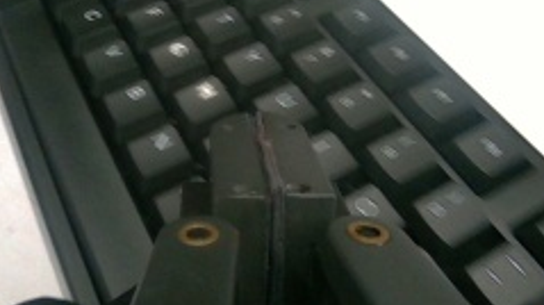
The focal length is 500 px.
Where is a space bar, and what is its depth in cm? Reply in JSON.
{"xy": [96, 201], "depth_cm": 13.1}
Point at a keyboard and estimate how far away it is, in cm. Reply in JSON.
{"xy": [174, 14], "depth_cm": 17.4}
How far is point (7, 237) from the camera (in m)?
0.145
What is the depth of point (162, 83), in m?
0.151
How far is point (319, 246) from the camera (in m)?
0.072
